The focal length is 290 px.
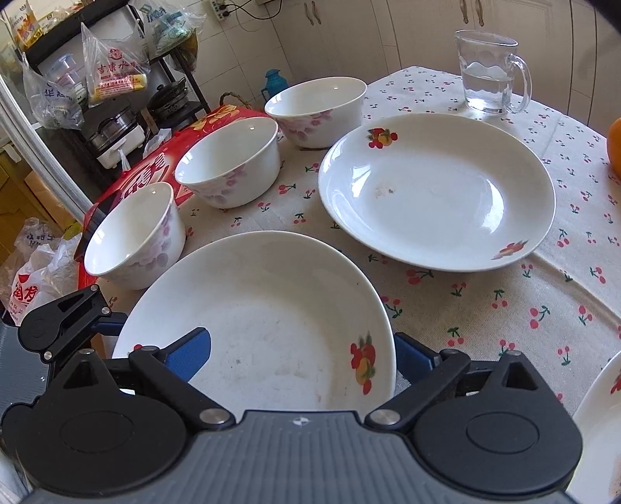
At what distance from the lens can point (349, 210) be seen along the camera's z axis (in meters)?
0.199

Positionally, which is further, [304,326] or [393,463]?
[304,326]

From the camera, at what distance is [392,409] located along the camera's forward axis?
0.060 metres

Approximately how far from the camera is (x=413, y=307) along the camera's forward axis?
0.165m

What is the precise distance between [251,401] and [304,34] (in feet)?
5.735

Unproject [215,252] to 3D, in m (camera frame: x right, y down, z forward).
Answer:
(-0.055, -0.009, 0.181)

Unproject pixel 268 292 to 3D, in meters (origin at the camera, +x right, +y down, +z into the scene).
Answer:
(-0.022, 0.017, 0.188)

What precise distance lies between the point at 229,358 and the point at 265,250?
0.073 m

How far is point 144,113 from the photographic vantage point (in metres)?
1.025

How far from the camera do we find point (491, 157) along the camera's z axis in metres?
0.196

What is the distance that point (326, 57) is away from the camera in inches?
50.10

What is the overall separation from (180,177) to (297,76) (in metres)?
1.754

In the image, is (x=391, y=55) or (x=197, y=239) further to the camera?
(x=391, y=55)

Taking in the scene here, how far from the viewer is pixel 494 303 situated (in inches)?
5.81

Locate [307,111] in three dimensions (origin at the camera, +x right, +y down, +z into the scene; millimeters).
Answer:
(7, -183, 306)

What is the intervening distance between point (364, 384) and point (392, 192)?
159 mm

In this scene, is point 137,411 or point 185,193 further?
point 185,193

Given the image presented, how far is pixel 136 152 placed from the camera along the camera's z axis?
40.13 inches

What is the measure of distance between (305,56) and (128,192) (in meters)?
1.463

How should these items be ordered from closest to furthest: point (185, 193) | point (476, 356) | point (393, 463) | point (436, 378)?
point (393, 463) < point (436, 378) < point (476, 356) < point (185, 193)

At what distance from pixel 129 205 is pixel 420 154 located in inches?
11.64

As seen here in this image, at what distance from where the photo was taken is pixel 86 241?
0.401 meters

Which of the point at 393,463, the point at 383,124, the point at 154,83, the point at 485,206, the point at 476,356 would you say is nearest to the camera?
the point at 393,463
